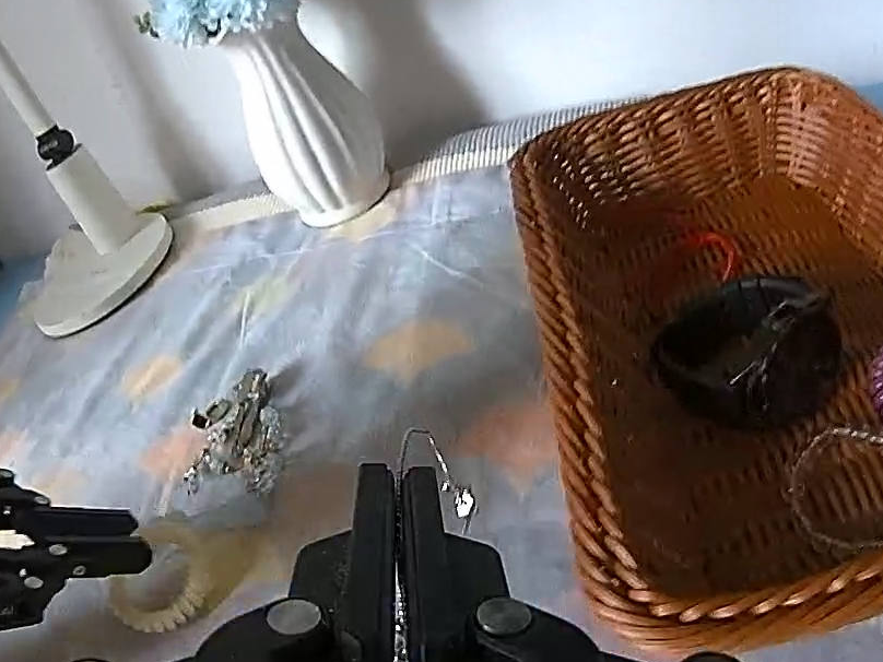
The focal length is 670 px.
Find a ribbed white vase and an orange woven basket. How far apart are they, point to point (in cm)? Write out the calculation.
Ribbed white vase: at (313, 123), depth: about 44.3 cm
Orange woven basket: at (695, 552), depth: about 19.6 cm
Gap in the image plane: about 25.9 cm
Depth gap = 44.3 - 19.6 = 24.7 cm
Distance = sqrt(gap in the image plane^2 + depth gap^2) = sqrt(25.9^2 + 24.7^2) = 35.8 cm
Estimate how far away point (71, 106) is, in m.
0.614
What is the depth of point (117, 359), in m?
0.473
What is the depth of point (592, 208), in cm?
35.2
